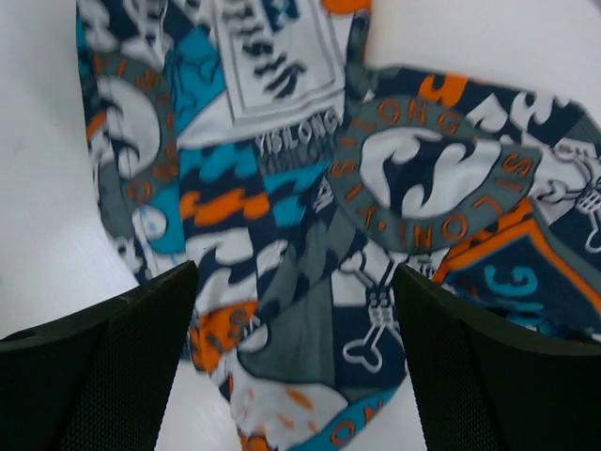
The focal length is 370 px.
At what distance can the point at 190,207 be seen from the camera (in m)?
0.292

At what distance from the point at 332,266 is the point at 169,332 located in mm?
168

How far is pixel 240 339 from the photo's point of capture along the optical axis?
257mm

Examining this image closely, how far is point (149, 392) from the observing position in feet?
0.352

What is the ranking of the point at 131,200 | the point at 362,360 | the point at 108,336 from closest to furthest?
the point at 108,336 < the point at 362,360 < the point at 131,200

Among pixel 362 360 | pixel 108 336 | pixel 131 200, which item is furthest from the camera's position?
pixel 131 200

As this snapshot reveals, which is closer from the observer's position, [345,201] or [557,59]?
[345,201]

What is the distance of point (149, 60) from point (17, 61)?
11.8cm

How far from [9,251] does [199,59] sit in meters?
0.241

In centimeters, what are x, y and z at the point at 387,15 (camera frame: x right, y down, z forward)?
(7.5, -19.8, 34.9)

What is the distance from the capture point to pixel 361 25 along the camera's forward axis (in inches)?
12.83

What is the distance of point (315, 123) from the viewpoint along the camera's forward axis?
1.026 ft

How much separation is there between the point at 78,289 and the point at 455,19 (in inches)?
17.10

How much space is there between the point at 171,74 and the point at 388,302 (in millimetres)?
268

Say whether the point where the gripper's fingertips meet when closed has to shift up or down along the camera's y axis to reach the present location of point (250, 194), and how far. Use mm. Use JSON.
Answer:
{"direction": "up", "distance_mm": 41}

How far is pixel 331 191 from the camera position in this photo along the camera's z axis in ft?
0.962

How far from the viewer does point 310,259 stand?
279mm

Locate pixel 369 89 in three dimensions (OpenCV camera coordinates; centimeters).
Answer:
(5.2, -11.5, 31.9)

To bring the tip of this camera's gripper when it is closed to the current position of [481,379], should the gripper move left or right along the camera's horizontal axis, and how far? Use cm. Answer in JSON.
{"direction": "right", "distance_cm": 4.1}

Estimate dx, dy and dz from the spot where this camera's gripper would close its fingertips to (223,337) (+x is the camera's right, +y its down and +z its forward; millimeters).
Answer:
(-54, 62, 110)

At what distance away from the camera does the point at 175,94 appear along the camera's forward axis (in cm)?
32.3

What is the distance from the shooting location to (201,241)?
0.280 metres

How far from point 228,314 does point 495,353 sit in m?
0.217

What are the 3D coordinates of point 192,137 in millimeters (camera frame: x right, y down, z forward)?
(-99, -73, 314)

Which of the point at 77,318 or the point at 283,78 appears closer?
the point at 77,318

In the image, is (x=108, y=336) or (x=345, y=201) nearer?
(x=108, y=336)

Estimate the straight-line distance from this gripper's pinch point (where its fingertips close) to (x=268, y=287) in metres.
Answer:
0.122
